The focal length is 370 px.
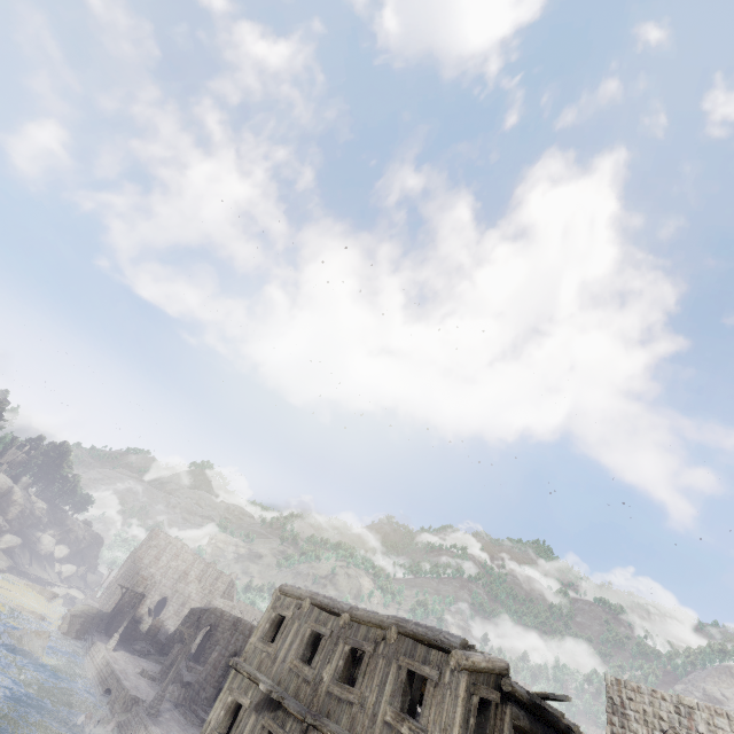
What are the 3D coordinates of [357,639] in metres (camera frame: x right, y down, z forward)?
(-0.31, 8.61, 11.60)

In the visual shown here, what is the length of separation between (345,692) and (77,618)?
51.1 metres

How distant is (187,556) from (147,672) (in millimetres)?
35570

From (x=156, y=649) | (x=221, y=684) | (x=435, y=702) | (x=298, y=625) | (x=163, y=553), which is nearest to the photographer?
(x=435, y=702)

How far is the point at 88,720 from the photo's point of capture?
2362 cm

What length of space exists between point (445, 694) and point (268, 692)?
20.1ft

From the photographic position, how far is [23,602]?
48.1 metres

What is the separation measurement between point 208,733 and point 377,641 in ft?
23.5

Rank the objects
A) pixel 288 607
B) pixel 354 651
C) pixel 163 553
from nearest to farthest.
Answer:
1. pixel 354 651
2. pixel 288 607
3. pixel 163 553

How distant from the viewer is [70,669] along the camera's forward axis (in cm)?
3161

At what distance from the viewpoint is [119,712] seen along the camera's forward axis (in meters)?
25.7

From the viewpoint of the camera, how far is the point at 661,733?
1734 centimetres

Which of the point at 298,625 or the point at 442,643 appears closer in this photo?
the point at 442,643

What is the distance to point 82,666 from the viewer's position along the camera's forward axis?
3306 cm

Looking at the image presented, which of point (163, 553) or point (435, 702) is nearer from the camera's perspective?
point (435, 702)

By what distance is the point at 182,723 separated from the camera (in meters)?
25.6

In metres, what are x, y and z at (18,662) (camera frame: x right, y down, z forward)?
(-27.22, 23.10, 28.70)

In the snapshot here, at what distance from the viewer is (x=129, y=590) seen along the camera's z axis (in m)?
45.1

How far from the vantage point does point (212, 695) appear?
29.3 m

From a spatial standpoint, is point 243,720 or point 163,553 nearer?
point 243,720

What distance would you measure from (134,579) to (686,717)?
60914 millimetres

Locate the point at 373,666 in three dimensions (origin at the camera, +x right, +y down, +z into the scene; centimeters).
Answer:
(18, 875, 1070)

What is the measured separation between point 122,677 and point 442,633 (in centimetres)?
3287
